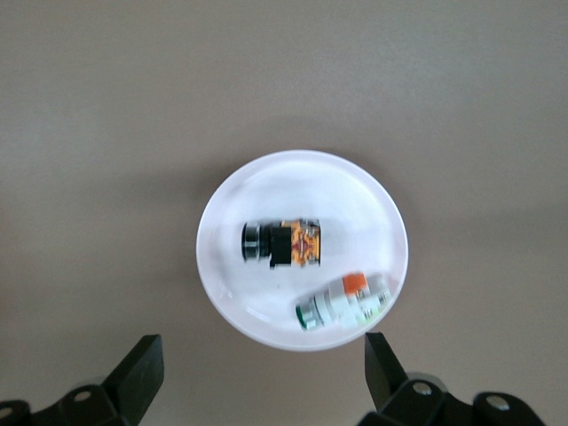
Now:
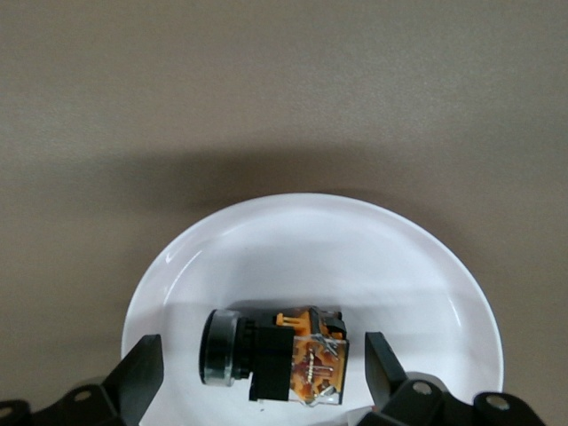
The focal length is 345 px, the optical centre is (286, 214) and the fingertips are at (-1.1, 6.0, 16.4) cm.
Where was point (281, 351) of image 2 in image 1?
[285, 237]
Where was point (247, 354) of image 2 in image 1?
[266, 241]
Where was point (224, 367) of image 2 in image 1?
[255, 252]
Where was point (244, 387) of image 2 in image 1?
[267, 261]
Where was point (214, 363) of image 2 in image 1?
[250, 250]
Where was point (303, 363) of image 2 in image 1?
[297, 244]
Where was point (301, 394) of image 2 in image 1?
[298, 261]
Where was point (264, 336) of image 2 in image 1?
[275, 231]
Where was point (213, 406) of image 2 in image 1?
[251, 277]
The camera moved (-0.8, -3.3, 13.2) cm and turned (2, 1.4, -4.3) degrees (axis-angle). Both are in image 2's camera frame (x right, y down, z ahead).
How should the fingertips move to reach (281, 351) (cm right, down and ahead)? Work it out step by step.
Match in image 1: (285, 237)
Lens distortion: small
Corrected for the turn = (285, 237) rotated by (-2, -1.4, 4.3) degrees = (274, 249)
Disparity in y = 249 - 351 = -102 px
Pixels from centre = 249 - 214 = 35 px
Depth = (focal length * move down - pixels from centre * move ahead) / disparity = (345 * (-3.3) - 35 * 13.2) / (-102) = (-1138.5 - 462) / (-102) = -1600.5 / (-102) = 15.7 cm
Right of the camera = (x - centre x) * depth / focal length = (281 - 286) * 15.7 / 345 = -0.2 cm
Down from the camera = (y - centre y) * depth / focal length = (351 - 214) * 15.7 / 345 = 6.2 cm
Offset = (right, down, depth) - fingertips = (-0.2, 6.2, 15.7) - (-1.1, 6.0, 16.4) = (0.9, 0.2, -0.7) cm
Between the fingers? yes
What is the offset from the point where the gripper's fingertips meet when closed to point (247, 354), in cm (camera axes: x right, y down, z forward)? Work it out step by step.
Match in image 1: (266, 241)
Lens distortion: small
Corrected for the turn = (266, 241) rotated by (-2, -1.4, 4.3) degrees = (255, 251)
Disparity in y = 251 - 354 = -103 px
Pixels from centre = 251 - 214 = 37 px
Depth = (focal length * move down - pixels from centre * move ahead) / disparity = (345 * (-3.3) - 37 * 13.2) / (-103) = (-1138.5 - 488.4) / (-103) = -1626.9 / (-103) = 15.8 cm
Right of the camera = (x - centre x) * depth / focal length = (247 - 286) * 15.8 / 345 = -1.8 cm
Down from the camera = (y - centre y) * depth / focal length = (354 - 214) * 15.8 / 345 = 6.4 cm
Offset = (right, down, depth) - fingertips = (-1.8, 6.4, 15.8) - (-1.1, 6.0, 16.4) = (-0.7, 0.4, -0.6) cm
Between the fingers? yes
